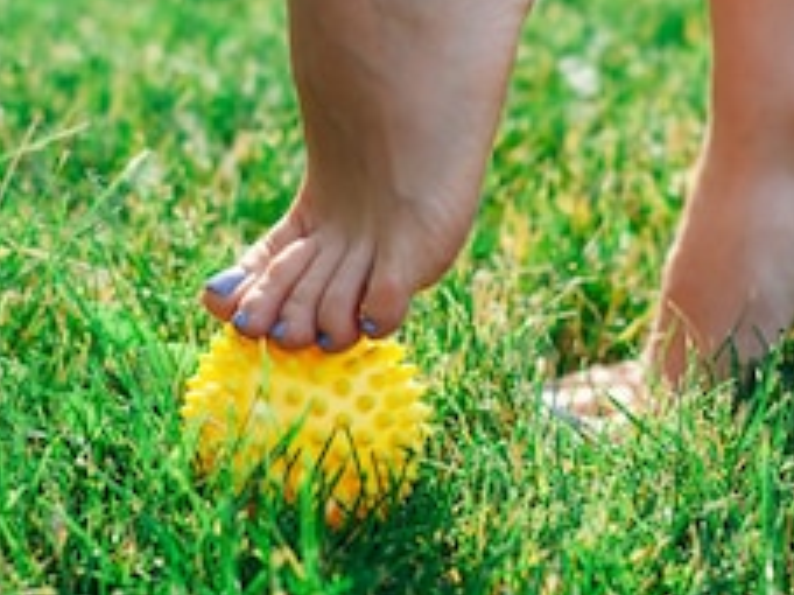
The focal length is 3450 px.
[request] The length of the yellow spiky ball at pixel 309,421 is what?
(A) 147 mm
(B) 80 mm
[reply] B
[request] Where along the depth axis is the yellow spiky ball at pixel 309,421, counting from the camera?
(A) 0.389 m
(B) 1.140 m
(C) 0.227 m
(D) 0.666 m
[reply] B
